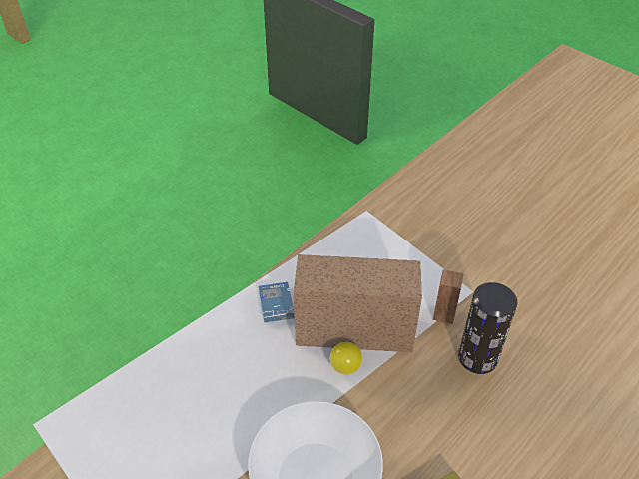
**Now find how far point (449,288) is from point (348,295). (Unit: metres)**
Approx. 0.15 m

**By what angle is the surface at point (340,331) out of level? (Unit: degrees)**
Approx. 90 degrees

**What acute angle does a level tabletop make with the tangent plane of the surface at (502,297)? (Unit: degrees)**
Approx. 0 degrees

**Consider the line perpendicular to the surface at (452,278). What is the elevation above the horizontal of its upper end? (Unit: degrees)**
Approx. 90 degrees

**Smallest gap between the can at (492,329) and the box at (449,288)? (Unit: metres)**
Approx. 0.04 m

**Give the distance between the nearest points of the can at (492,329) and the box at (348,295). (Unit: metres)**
Approx. 0.06 m

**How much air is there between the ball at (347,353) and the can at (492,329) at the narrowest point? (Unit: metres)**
Approx. 0.13 m

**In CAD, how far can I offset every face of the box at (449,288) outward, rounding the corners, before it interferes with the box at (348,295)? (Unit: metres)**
Approx. 0.03 m

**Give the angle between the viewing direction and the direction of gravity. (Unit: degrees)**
Approx. 43 degrees

